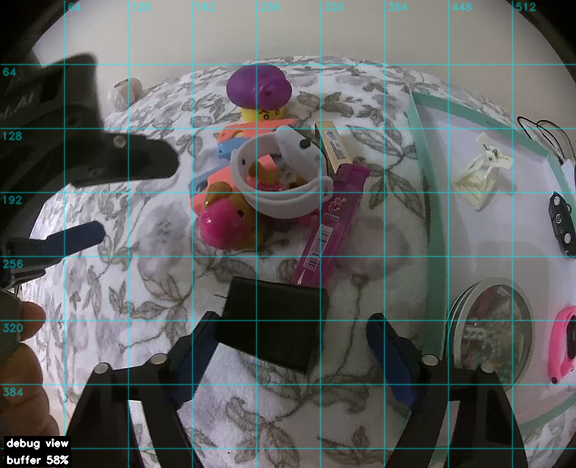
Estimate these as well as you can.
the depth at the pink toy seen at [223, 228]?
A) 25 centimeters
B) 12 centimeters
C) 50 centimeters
B
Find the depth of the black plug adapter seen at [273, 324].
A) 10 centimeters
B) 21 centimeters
A
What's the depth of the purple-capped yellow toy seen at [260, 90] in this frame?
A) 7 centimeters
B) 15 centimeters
B
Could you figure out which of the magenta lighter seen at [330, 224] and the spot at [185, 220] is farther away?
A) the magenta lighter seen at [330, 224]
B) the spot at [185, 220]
B
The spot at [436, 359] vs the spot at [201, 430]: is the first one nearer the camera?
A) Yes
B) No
A
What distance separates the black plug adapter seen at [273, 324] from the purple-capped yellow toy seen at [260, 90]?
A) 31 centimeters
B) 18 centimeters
B
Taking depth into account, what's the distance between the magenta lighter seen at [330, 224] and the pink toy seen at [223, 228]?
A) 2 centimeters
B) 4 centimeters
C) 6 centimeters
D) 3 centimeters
C
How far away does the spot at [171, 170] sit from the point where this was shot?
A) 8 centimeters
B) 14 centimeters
A
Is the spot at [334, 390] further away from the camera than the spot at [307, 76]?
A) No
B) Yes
A
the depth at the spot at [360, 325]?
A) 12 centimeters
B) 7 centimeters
A
